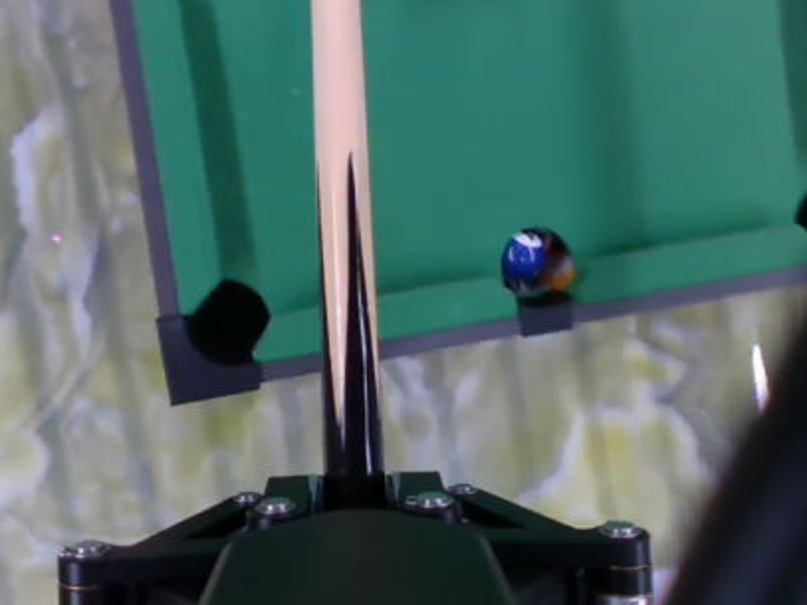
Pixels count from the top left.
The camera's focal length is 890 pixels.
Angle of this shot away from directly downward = 11 deg
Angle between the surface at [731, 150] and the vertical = 90 deg
